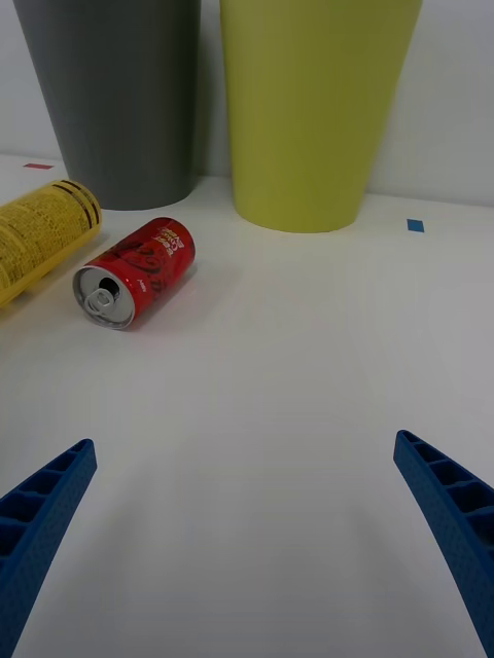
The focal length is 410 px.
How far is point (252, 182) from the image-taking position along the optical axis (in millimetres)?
449

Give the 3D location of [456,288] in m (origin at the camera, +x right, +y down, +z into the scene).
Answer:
(0.199, -0.039, 0.378)

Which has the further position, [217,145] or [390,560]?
[217,145]

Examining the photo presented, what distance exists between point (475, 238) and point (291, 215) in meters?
0.221

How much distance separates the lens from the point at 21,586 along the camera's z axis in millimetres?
98

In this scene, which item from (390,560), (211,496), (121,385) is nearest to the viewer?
(390,560)

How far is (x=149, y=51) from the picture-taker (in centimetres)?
39.5

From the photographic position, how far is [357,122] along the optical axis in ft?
1.278

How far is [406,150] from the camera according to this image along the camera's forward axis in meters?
0.539

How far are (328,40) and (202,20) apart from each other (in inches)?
9.45

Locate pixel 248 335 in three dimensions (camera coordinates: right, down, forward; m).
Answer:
(0.002, 0.004, 0.310)

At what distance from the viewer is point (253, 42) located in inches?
14.03

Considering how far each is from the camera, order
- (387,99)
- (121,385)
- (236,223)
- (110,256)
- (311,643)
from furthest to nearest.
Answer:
(236,223), (387,99), (110,256), (121,385), (311,643)

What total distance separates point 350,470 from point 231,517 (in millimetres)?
70

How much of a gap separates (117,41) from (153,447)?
37.7cm

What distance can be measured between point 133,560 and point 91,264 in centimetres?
19.1

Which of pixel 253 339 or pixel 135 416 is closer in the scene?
pixel 135 416

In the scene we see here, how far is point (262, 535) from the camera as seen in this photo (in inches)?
7.43

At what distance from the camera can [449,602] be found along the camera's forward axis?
16.8 cm

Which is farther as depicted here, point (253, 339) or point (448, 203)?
point (448, 203)

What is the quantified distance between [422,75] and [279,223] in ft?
0.846

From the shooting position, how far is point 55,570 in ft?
0.567

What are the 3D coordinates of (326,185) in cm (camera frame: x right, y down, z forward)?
(8.7, -15.4, 43.0)
